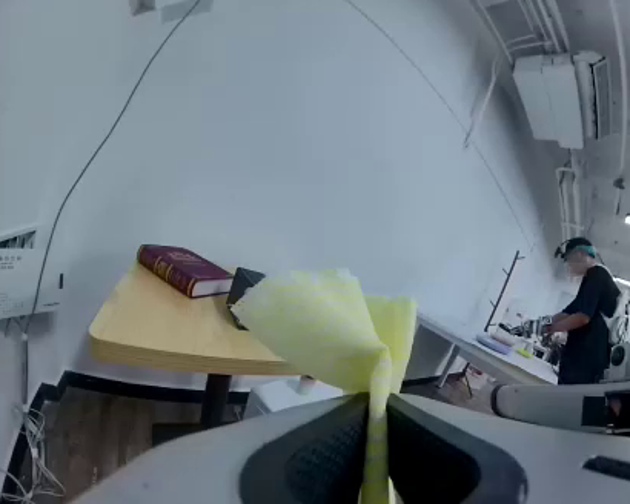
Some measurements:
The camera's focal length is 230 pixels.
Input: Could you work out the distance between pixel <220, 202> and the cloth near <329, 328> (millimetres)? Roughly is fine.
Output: 912 mm
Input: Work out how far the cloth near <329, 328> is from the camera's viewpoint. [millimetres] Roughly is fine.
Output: 107 mm
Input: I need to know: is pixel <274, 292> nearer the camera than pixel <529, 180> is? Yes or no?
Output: Yes
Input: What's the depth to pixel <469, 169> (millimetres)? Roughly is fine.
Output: 1469 mm
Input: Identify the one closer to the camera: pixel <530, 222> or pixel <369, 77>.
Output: Pixel <369, 77>
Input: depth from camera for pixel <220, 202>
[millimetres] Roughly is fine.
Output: 907 mm
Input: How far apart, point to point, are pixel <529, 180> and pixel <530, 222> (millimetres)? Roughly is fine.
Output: 574 mm
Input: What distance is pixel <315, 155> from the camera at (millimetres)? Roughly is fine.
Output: 1023 mm
